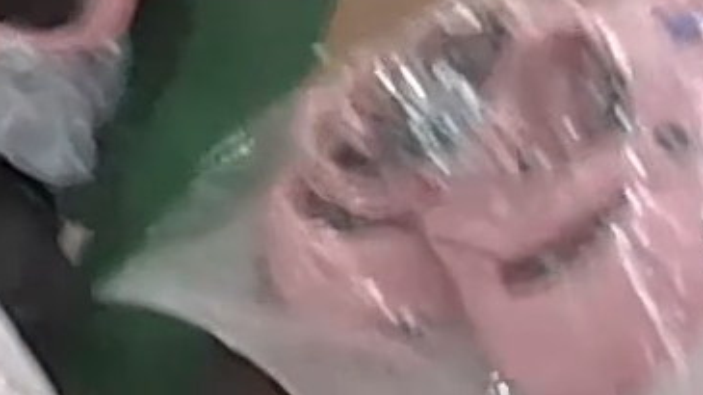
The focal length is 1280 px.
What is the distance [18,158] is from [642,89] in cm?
28.4

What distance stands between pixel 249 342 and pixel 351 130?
0.10 m

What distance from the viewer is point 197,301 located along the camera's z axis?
58.4 cm

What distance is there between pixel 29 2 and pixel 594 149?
43.1cm

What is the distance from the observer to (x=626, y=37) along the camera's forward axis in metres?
0.56

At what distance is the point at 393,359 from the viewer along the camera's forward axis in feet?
1.76

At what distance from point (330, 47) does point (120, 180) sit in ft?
0.60

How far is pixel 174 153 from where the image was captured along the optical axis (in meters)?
0.75

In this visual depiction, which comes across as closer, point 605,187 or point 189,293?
point 605,187

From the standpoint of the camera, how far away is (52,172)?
1.976 feet

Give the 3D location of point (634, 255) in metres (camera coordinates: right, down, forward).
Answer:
(0.105, 0.021, 0.482)

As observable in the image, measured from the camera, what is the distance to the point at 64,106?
608 mm

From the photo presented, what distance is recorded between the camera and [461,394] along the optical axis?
0.52 metres

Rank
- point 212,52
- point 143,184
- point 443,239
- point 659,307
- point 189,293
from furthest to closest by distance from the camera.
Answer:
1. point 212,52
2. point 143,184
3. point 189,293
4. point 443,239
5. point 659,307

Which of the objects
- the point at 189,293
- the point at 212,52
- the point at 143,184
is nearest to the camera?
the point at 189,293

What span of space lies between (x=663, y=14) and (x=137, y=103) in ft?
1.12

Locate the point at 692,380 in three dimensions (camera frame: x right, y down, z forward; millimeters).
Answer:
(117, 63, 447)

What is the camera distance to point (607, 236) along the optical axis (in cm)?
48.6

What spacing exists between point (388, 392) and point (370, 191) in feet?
0.28

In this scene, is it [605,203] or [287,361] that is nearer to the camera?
[605,203]

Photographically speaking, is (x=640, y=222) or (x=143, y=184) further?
(x=143, y=184)

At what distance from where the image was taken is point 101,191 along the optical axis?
71.1 cm

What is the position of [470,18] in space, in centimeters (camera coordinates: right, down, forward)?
(5.8, -8.7, 62.3)
